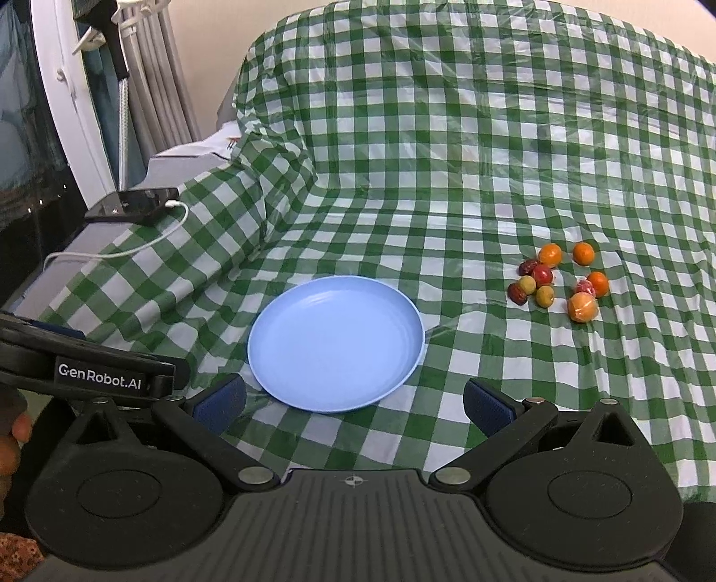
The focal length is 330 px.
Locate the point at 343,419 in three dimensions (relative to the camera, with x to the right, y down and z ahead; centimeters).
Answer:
(-1.2, 11.7, 31.3)

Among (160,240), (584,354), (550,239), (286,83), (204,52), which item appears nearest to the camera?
(584,354)

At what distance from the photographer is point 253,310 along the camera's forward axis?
0.439 meters

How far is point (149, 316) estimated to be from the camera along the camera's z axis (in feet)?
1.055

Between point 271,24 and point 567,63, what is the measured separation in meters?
0.731

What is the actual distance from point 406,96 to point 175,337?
56.9cm

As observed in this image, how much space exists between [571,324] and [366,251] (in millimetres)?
313

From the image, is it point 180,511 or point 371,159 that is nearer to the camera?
point 180,511

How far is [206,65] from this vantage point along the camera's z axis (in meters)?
0.774

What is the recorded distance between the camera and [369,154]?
24.06 inches

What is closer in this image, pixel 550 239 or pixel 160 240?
pixel 160 240

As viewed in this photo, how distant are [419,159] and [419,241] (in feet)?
0.626

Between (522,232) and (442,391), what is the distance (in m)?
0.328

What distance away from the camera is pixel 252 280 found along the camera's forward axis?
0.479m

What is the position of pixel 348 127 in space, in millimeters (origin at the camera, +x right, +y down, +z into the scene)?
(-14, -340, 600)

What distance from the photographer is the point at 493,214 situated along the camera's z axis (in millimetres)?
544

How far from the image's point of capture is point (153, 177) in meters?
0.466

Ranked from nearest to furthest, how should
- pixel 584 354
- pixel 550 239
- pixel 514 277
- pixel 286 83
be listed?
1. pixel 584 354
2. pixel 514 277
3. pixel 550 239
4. pixel 286 83

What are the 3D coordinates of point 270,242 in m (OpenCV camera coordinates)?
(-0.144, -0.097, 0.551)

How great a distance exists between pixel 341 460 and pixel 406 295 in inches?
9.09

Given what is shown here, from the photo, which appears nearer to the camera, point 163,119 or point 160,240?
point 160,240

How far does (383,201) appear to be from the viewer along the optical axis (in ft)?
2.017

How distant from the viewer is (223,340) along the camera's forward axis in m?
0.397
